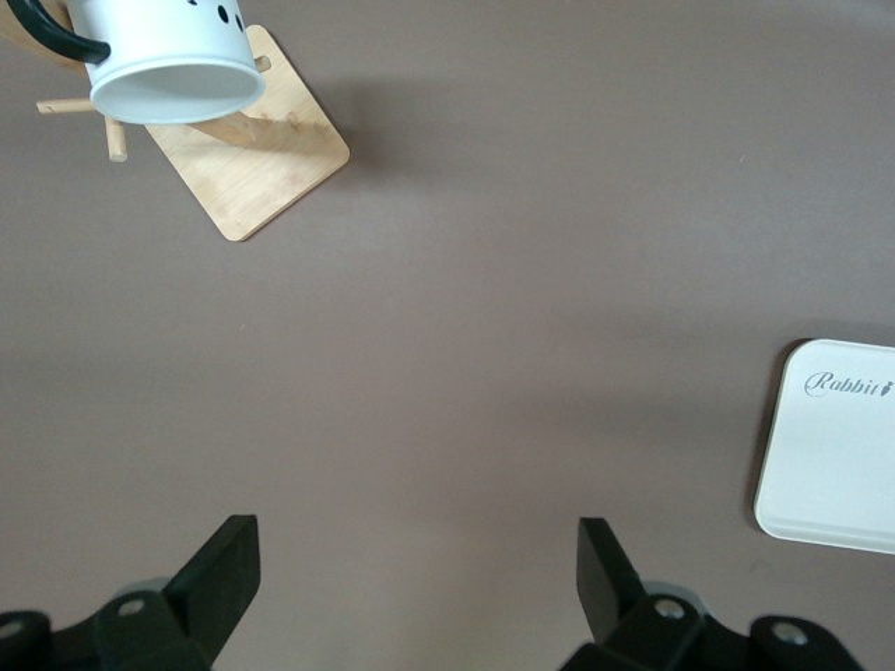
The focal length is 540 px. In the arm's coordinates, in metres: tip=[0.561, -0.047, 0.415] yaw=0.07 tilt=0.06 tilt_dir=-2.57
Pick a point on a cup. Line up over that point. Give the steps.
Cup: at (169, 62)
Going straight down, the gripper lands at: (464, 352)
Gap right in the image ≈ -0.137 m
Gap up in the image ≈ 0.193 m
Image right, in the arm's axes = (cos(yaw), sin(yaw)) = (cos(0.07), sin(0.07)) = (0.998, 0.070)
Image up, in the arm's axes = (-sin(yaw), cos(yaw)) = (-0.070, 0.998)
Move = gap right × image right + gap up × image up = -0.137 × (0.998, 0.070) + 0.193 × (-0.070, 0.998) = (-0.150, 0.183) m
Goal = tip + move = (0.561, -0.047) + (-0.150, 0.183) = (0.411, 0.136) m
Distance to move = √((-0.150)² + 0.183²) = 0.237 m
Lined up before moving (within 0.02 m)? 0.237 ≥ 0.02, so no
